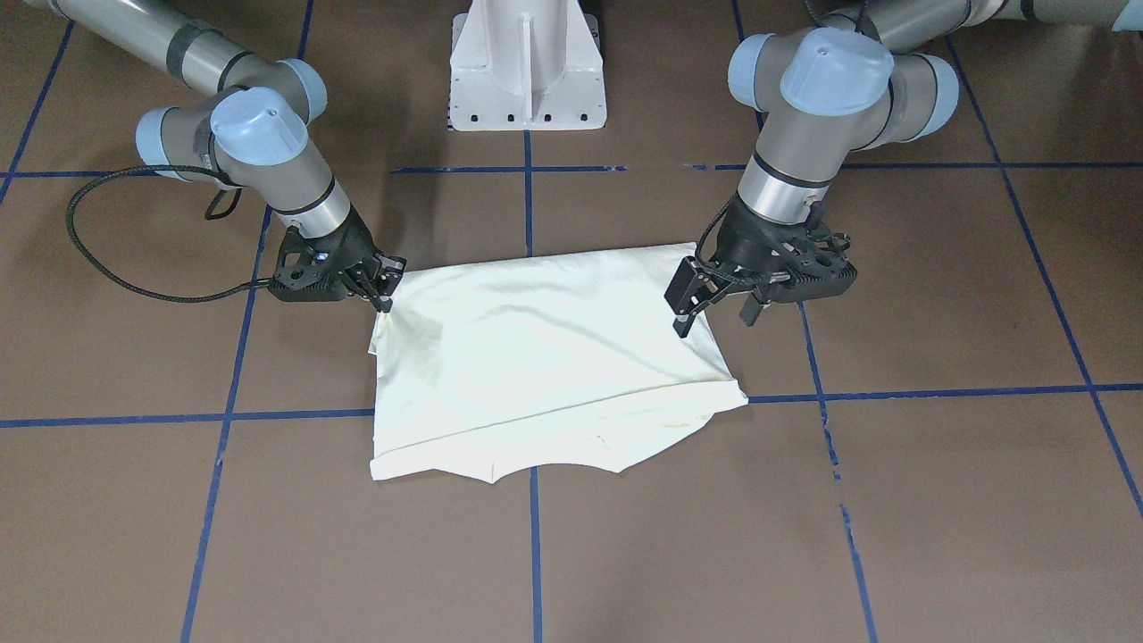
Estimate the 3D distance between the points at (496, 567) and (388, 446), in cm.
20.3
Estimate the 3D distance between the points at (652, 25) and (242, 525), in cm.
104.7
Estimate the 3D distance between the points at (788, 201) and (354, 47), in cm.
88.1
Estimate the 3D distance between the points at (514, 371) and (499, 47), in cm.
52.6
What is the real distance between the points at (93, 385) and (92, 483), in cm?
13.3
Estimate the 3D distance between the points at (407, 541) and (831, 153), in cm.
63.2
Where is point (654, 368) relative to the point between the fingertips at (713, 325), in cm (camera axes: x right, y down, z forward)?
-5.0, 5.9, 13.3
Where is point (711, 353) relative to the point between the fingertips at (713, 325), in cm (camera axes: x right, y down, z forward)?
3.1, 3.8, 14.8
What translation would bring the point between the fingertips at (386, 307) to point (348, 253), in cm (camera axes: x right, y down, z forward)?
0.0, -6.0, -14.5
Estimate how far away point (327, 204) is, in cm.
67.0
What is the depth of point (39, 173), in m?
0.95
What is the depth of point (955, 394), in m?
0.87
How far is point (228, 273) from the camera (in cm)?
89.2
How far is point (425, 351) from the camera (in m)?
0.84
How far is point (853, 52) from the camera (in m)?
0.47
